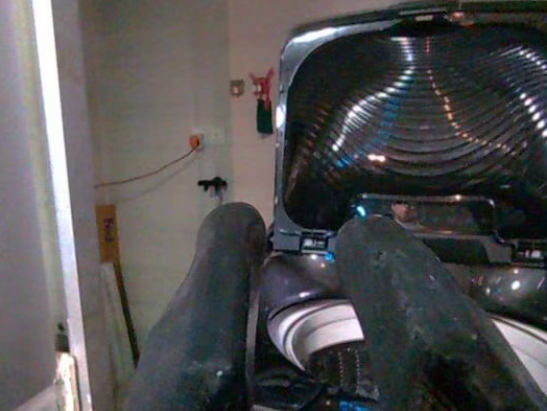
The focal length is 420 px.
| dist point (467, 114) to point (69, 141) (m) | 0.544 |
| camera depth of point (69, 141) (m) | 0.363 |
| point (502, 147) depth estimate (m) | 0.614 |
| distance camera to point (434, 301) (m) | 0.066 |
